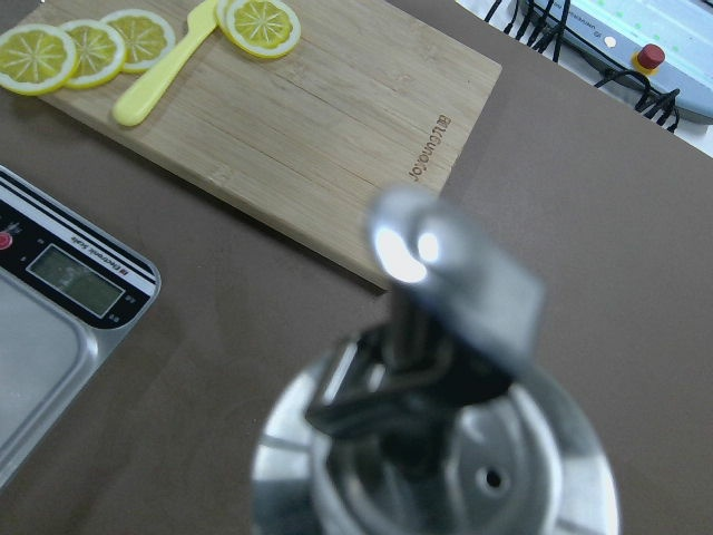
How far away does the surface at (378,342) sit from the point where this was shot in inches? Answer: 8 inches
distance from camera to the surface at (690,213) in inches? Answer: 18 inches
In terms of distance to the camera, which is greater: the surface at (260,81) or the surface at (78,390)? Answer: The surface at (260,81)
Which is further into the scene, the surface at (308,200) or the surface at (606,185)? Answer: The surface at (606,185)
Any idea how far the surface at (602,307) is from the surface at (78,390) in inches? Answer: 15 inches
